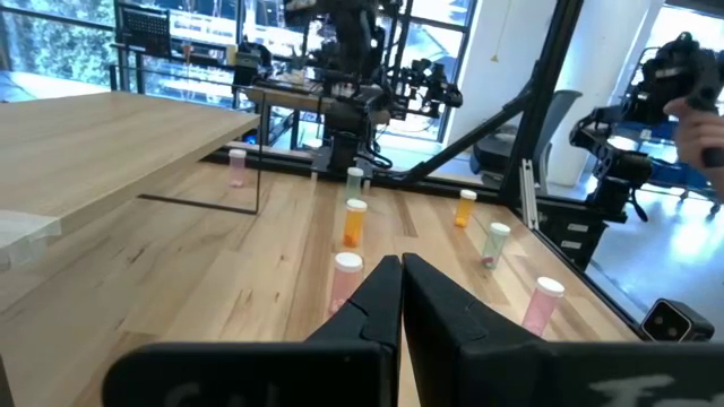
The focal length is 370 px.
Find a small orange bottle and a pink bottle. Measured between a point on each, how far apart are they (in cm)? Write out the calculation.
Small orange bottle: at (355, 205), depth ≈ 49.1 cm
Pink bottle: at (549, 288), depth ≈ 36.6 cm
Difference across the image ≈ 21.5 cm
Depth difference = 49.1 - 36.6 = 12.5 cm
Distance = √(difference across the image² + depth difference²) = √(21.5² + 12.5²) = 24.9 cm
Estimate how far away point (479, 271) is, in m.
0.502
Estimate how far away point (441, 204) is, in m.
0.739
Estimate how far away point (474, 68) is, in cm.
424.9
